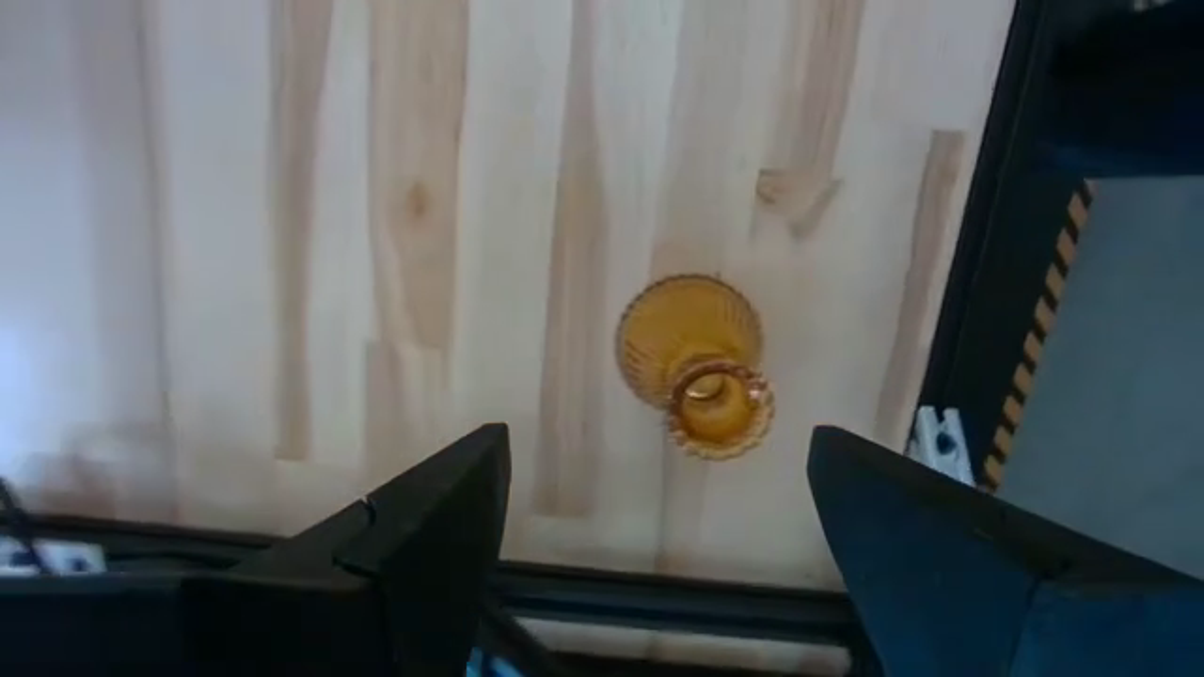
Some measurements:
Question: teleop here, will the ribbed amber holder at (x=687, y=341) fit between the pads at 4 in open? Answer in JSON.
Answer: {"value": true}

